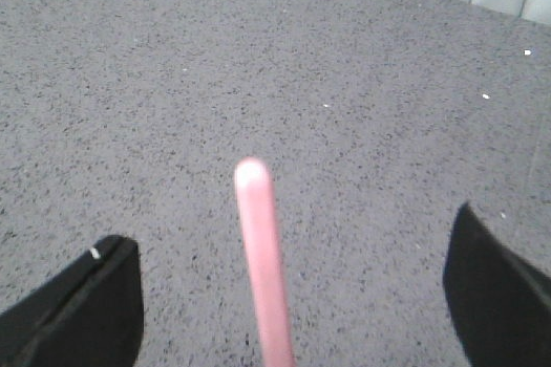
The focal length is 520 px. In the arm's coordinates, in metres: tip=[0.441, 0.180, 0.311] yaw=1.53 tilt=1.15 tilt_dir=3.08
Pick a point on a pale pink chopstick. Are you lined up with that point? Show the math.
Pale pink chopstick: pixel (262, 254)
Going straight down, the gripper lands at: (293, 269)
Gap right in the picture ~ -0.007 m
Gap up in the picture ~ 0.000 m
Picture right, in the arm's axes = (cos(yaw), sin(yaw)) = (cos(1.53), sin(1.53)) = (0.041, 0.999)
Picture up, in the arm's axes = (-sin(yaw), cos(yaw)) = (-0.999, 0.041)
Move = gap right * picture right + gap up * picture up = -0.007 * (0.041, 0.999) + 0.000 * (-0.999, 0.041) = (0.000, -0.007) m
Goal = tip + move = (0.441, 0.180) + (0.000, -0.007) = (0.441, 0.173) m
Length of the move = sqrt(0.000**2 + (-0.007)**2) = 0.007 m
Lined up (within 0.02 m)? 0.007 < 0.02, so yes
